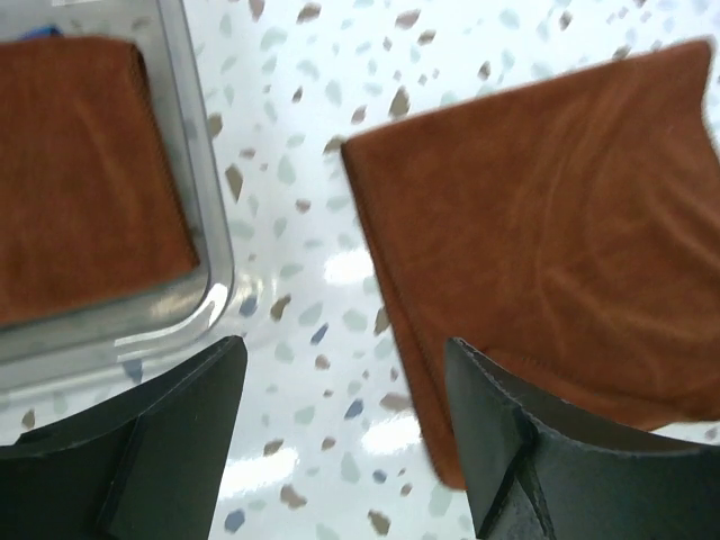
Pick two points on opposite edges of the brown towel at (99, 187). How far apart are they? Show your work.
Actual span ≈ 17.3 cm
Edge pixels: (99, 37), (99, 300)
Span in pixels = 300 − 37 = 263 px
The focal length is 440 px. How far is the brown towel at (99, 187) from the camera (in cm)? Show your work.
Depth = focal length × actual span / span in pixels = 440 × 17.3 / 263 = 28.9 cm
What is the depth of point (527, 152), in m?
0.332
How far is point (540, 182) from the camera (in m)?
0.330
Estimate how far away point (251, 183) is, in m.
0.319
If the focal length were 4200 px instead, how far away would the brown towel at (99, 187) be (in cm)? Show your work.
Depth = focal length × actual span / span in pixels = 4200 × 17.3 / 263 = 276.3 cm
